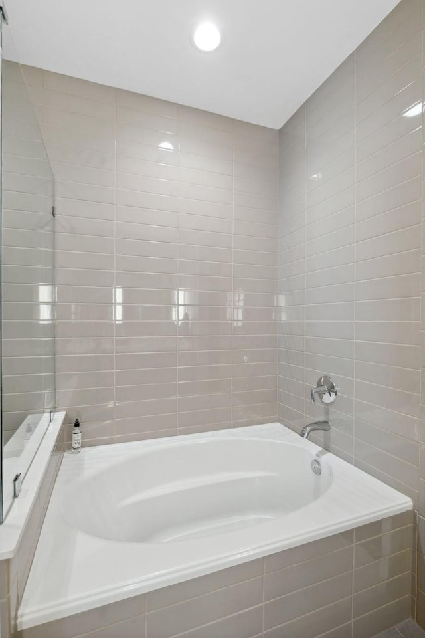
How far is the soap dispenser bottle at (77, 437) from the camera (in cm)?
182.0
